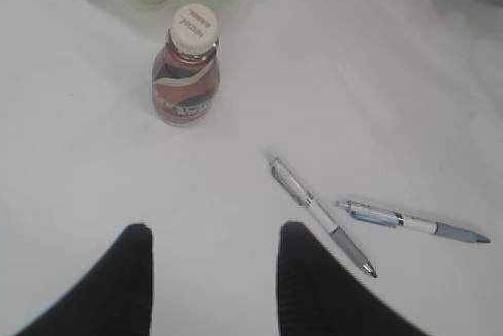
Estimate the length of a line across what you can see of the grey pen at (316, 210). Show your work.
Real span: about 13.9 cm
Edges: (271, 161), (376, 276)
Apparent span = sqrt((376 - 271)^2 + (276 - 161)^2) = 156 px
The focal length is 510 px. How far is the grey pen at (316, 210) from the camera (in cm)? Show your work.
Distance = focal length * real span / apparent span = 510 * 13.9 / 156 = 45.4 cm
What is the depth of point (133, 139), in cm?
47.6
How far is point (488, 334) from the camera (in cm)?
46.3
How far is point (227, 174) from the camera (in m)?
0.476
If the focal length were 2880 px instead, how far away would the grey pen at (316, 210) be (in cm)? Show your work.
Distance = focal length * real span / apparent span = 2880 * 13.9 / 156 = 256.6 cm
